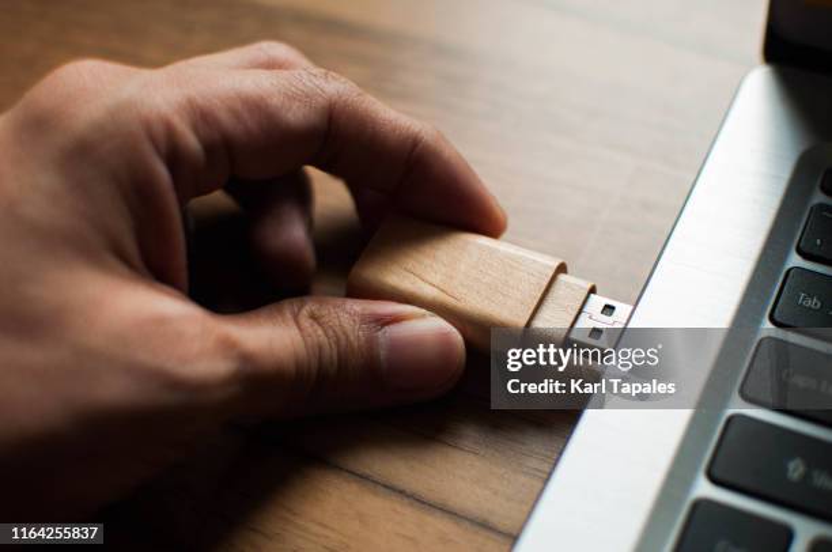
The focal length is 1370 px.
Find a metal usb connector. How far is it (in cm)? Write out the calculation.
Location: (600, 322)
Edges: (573, 341), (626, 303)
Span in the image = sqrt((626 - 573)**2 + (341 - 303)**2) = 65 px
Physical span ~ 1.1 cm
Depth = focal length * physical span / span in the image = 1370 * 1.1 / 65 = 23.2 cm
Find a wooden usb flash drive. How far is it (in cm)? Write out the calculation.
Location: (475, 282)
Edges: (360, 257), (624, 314)
Span in the image = sqrt((624 - 360)**2 + (314 - 257)**2) = 270 px
Physical span ~ 4.6 cm
Depth = focal length * physical span / span in the image = 1370 * 4.6 / 270 = 23.3 cm
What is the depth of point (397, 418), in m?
0.235
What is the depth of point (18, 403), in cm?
20.7
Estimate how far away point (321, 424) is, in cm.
23.4
